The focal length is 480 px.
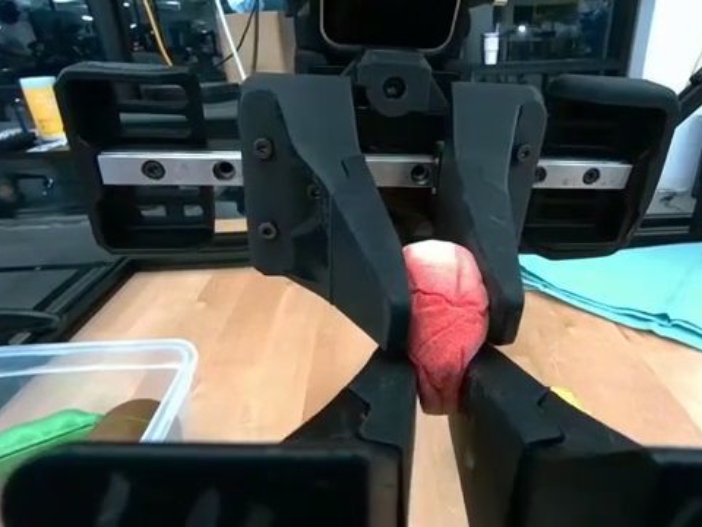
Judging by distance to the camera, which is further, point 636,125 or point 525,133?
point 636,125

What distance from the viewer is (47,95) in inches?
68.20

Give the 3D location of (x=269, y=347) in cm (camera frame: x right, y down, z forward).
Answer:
(-7.3, 7.6, 43.7)

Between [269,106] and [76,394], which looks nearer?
[269,106]

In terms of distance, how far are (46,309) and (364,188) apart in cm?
47.9

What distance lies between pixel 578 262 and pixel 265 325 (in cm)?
34.8

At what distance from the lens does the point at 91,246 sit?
2822mm

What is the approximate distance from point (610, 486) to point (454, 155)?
0.09 meters

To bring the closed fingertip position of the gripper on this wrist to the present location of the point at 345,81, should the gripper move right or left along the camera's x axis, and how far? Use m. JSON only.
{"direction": "left", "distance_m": 0.020}

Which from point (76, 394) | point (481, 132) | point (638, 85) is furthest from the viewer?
point (76, 394)

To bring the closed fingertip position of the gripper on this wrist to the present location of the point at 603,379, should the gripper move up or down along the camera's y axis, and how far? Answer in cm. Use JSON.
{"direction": "down", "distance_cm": 7.2}

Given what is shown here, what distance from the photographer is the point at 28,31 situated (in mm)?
3201

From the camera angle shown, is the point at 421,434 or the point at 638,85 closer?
the point at 638,85

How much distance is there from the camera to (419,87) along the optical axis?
146mm

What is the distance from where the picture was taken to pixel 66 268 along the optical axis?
257.9 centimetres

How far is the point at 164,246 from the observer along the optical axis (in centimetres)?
15.7

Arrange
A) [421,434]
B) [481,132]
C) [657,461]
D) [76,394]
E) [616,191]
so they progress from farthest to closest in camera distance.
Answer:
[76,394]
[421,434]
[616,191]
[481,132]
[657,461]

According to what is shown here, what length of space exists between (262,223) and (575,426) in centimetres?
10.2

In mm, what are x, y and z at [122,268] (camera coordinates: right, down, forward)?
(-268, 6, 578)

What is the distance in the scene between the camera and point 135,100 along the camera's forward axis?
14.8 centimetres

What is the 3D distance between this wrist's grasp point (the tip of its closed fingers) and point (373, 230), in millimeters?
31

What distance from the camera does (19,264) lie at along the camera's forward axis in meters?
2.68

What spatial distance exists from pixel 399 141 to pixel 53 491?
132 mm

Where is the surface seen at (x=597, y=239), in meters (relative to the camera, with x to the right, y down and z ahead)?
(0.092, -0.009, 0.169)

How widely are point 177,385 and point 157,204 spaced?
0.17 metres

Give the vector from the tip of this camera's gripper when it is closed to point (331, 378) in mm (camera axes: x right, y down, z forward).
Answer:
(-34, 74, 282)

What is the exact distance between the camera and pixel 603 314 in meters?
0.43
